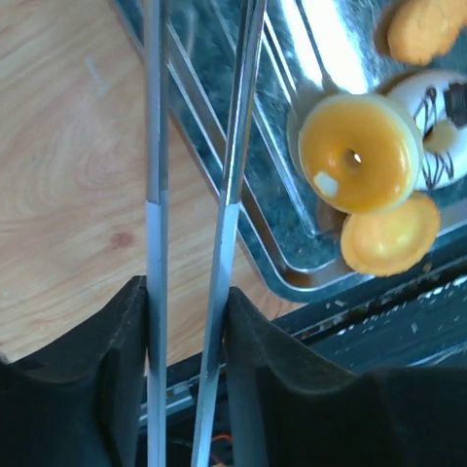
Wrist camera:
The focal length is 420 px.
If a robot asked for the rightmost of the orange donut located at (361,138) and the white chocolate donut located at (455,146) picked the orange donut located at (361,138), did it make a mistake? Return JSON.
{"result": "yes"}

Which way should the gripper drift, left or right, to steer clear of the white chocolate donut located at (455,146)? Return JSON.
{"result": "left"}

